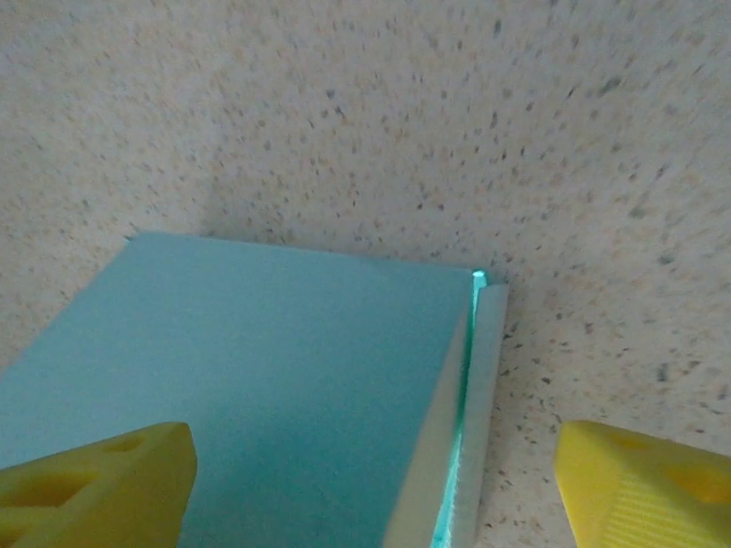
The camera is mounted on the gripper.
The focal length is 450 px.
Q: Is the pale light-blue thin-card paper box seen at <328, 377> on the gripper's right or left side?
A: left
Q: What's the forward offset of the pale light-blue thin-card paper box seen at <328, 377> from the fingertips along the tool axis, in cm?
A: 3.9
